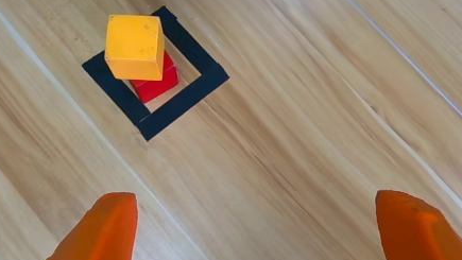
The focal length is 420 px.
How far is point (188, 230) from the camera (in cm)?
38.0
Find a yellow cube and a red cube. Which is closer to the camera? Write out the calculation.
Yellow cube: at (136, 40), depth: about 32.7 cm
Red cube: at (150, 89), depth: about 38.7 cm
Compare the depths: 32.7 < 38.7
Closer to the camera: yellow cube
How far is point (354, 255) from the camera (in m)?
0.39
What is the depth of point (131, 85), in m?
0.40
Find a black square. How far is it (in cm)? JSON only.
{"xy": [150, 123], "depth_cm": 39.7}
